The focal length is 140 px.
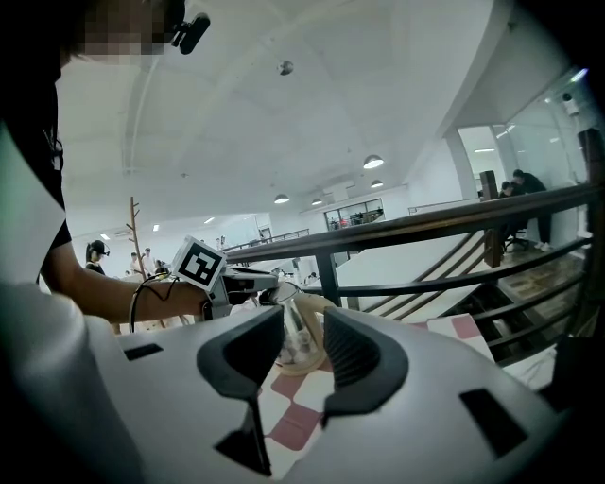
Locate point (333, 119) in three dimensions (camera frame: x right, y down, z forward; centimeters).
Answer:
(69.4, -278.9, 269.9)

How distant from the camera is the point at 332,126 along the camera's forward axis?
114.61 inches

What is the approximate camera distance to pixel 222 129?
2.356 m

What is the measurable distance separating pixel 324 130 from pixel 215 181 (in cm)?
347.2

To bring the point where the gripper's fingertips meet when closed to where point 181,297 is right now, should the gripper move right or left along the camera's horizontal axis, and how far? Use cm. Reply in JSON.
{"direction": "left", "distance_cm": 20.2}

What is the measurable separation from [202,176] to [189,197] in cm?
97.6

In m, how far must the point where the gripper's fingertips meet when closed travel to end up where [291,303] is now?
0.201

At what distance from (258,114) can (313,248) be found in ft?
10.805

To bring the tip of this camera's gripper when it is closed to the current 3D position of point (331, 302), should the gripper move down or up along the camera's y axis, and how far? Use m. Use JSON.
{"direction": "down", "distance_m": 0.078}

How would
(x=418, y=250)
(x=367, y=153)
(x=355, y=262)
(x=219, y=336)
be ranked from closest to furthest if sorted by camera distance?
(x=219, y=336) < (x=418, y=250) < (x=355, y=262) < (x=367, y=153)

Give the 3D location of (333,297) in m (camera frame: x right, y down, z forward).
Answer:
(0.118, 0.229, 0.535)

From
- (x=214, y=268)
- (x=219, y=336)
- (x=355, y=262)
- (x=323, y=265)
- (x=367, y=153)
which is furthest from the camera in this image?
(x=367, y=153)

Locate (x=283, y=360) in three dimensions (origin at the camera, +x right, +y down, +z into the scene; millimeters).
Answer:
(-46, 275, 264)

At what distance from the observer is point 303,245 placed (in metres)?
0.545

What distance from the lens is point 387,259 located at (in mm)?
1749

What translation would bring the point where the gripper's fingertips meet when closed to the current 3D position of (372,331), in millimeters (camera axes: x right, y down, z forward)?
(43, -5, -45)

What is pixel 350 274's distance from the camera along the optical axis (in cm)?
204.7

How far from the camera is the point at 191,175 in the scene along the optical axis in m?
3.159

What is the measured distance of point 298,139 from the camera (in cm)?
327.9

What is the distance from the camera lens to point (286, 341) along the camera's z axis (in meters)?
0.270

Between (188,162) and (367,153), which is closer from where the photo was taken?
(188,162)

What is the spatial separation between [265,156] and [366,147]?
305.5cm

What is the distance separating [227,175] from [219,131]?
1.566m

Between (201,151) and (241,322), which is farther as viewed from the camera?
(201,151)

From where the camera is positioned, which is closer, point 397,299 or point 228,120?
point 397,299

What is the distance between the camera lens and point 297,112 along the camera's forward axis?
8.026 ft

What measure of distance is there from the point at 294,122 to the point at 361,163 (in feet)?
9.778
